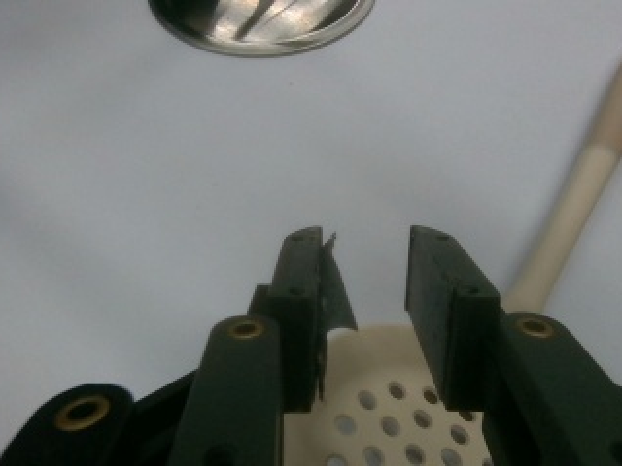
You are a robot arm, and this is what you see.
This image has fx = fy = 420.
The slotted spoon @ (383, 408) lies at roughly 12.9 cm from the camera.
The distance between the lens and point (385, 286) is 17.9 cm.
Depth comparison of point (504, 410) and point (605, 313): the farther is point (605, 313).
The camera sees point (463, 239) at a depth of 18.9 cm.
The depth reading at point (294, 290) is 8.1 cm.
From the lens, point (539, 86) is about 23.8 cm away.
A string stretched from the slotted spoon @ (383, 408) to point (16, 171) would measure 19.9 cm.
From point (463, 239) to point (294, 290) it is 13.1 cm.
